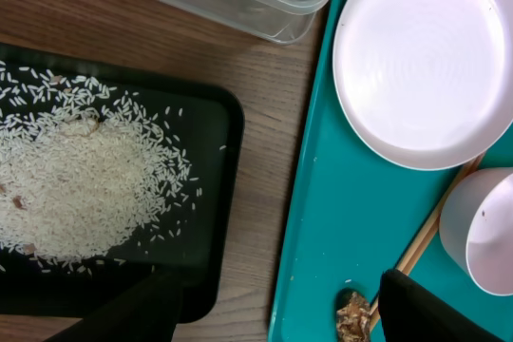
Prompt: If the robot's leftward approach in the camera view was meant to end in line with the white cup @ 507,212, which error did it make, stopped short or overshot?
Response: overshot

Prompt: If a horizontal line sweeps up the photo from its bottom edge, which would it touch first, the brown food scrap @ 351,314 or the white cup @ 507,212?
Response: the brown food scrap

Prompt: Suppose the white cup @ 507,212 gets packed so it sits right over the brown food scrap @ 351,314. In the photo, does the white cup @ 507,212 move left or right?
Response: left

